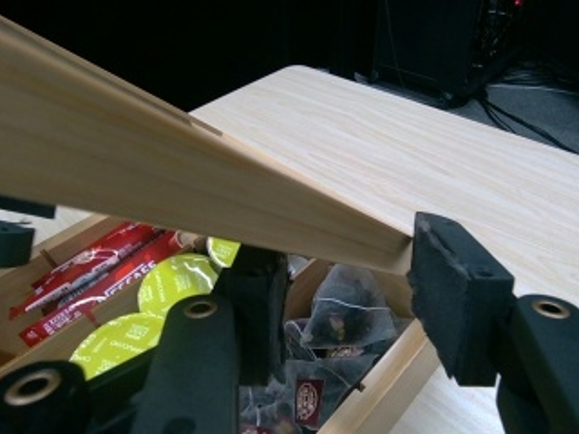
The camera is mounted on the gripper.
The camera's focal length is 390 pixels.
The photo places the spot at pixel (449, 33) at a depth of 149.7 centimetres.
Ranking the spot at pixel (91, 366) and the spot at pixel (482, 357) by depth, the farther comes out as the spot at pixel (91, 366).
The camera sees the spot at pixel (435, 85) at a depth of 166.6 centimetres.
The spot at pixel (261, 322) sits 7.4 centimetres from the camera.
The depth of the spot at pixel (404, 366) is 18.3 centimetres.
